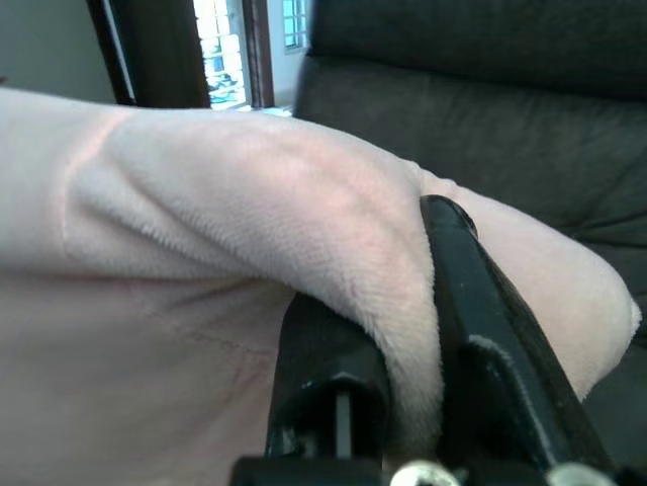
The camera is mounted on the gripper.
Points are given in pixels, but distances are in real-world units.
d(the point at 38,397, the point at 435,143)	63 centimeters
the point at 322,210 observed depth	6 centimeters
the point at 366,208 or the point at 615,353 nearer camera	The point at 366,208
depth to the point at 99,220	7 centimeters
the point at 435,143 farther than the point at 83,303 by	56 centimeters
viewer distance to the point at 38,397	11 centimeters
